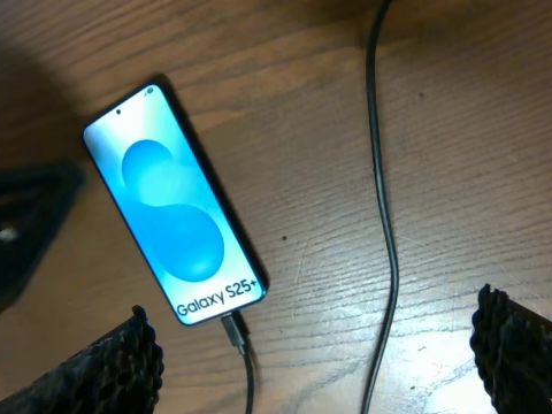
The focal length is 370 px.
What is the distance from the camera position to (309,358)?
0.847ft

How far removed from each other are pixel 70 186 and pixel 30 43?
0.374ft

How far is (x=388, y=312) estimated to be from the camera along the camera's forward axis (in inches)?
9.25

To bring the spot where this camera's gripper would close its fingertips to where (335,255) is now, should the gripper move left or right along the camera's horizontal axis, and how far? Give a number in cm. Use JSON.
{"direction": "right", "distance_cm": 3.1}

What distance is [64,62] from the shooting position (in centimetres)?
26.6

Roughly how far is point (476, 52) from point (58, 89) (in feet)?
0.89

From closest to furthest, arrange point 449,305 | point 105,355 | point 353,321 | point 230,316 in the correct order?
point 105,355 → point 449,305 → point 353,321 → point 230,316

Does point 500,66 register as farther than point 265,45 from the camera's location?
No

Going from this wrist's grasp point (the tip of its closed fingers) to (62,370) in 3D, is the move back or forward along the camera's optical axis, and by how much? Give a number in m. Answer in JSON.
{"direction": "back", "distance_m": 0.024}

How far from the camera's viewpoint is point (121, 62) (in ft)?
0.83

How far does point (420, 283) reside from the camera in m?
0.23

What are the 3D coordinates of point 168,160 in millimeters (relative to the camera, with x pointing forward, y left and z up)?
(248, 69, 30)

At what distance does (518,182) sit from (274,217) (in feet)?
0.48

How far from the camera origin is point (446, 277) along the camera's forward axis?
0.22 metres

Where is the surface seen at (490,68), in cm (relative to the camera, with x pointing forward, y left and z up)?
(19.1, -11.6, 7.5)

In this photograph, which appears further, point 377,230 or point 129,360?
point 377,230

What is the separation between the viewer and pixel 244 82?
232mm

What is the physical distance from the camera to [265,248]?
251 mm

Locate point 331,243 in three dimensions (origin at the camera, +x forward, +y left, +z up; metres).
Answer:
(0.237, -0.036, -0.023)

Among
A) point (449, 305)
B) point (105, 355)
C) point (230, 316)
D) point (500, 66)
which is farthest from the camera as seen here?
point (230, 316)

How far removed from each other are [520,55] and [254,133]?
0.15m

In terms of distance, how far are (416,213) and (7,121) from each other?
299mm

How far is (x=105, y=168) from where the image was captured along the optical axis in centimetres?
26.4

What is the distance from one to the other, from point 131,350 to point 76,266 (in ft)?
0.81

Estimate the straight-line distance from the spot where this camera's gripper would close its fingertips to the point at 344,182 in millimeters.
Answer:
145

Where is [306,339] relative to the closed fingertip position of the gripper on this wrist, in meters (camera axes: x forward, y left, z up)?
(0.161, -0.014, -0.057)

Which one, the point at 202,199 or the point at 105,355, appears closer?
the point at 105,355
